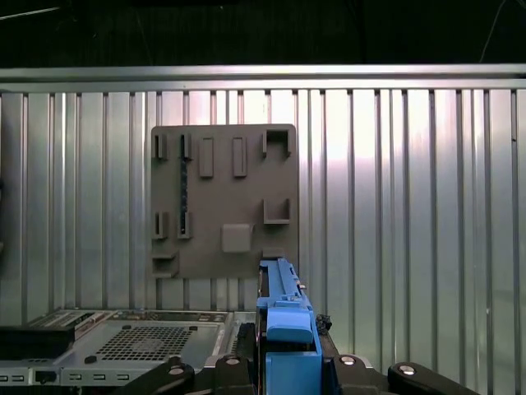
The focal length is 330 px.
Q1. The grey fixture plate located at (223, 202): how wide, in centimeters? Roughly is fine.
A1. ~21 cm

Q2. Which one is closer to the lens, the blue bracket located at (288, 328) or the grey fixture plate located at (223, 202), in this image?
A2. the blue bracket

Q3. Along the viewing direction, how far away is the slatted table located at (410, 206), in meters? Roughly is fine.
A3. ~0.47 m

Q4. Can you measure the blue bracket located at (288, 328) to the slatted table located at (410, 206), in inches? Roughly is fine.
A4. ~16 in

